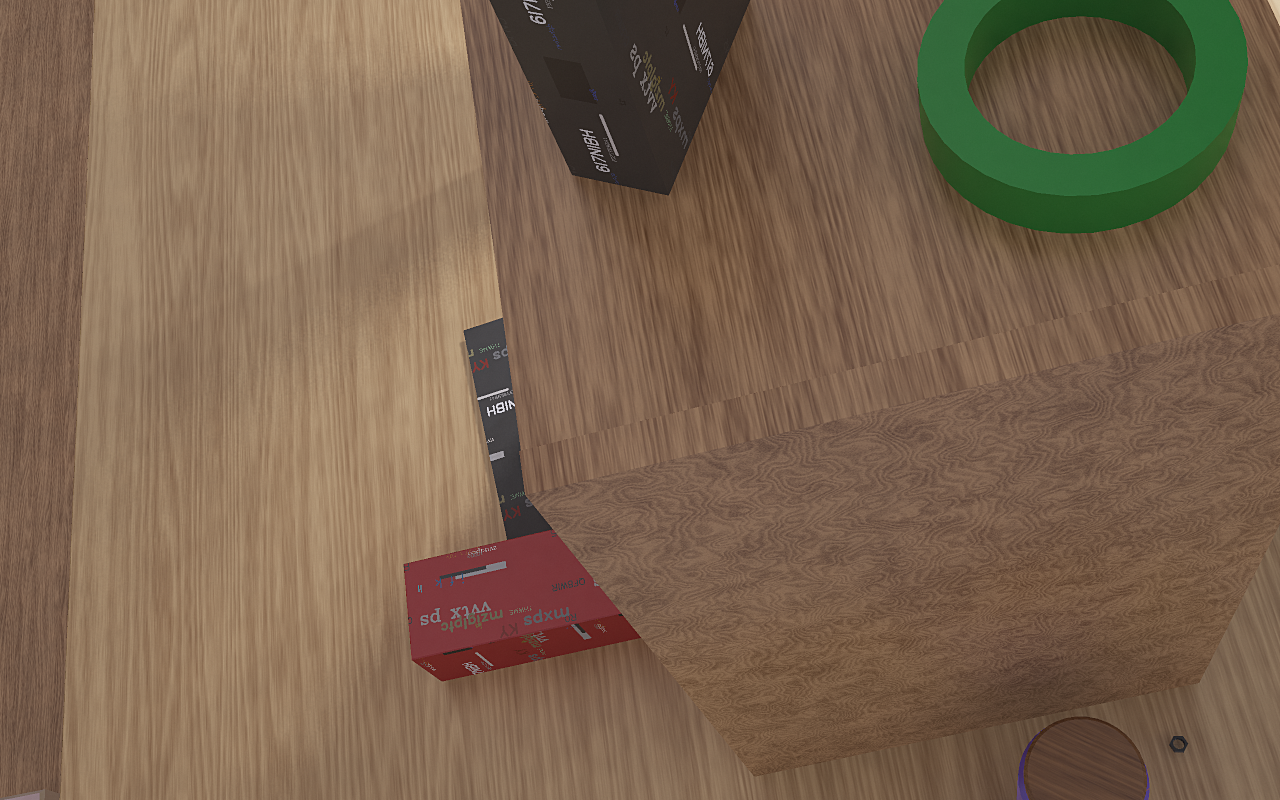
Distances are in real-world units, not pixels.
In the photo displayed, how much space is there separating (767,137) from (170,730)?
0.75 meters

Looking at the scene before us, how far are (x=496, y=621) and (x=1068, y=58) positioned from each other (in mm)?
595

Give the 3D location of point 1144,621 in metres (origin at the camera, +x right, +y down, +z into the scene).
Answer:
(0.270, 0.119, 0.776)

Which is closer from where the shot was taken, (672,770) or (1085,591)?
(1085,591)

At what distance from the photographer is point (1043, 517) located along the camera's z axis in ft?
1.98

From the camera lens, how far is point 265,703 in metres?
1.07

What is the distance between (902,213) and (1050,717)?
537 millimetres

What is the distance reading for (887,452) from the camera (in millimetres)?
517

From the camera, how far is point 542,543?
39.55 inches

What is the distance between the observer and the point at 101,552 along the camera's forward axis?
115.4 cm

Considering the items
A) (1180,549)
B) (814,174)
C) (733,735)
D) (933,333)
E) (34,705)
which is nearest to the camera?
(933,333)

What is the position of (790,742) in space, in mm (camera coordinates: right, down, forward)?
(93, 212, 896)

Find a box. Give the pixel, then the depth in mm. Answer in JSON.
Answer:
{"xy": [506, 607], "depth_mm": 991}

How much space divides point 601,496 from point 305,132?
2.862 feet

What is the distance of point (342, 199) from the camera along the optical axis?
1249 millimetres

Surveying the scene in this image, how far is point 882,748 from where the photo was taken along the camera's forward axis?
95.4 cm

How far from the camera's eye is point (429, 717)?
1.04 meters
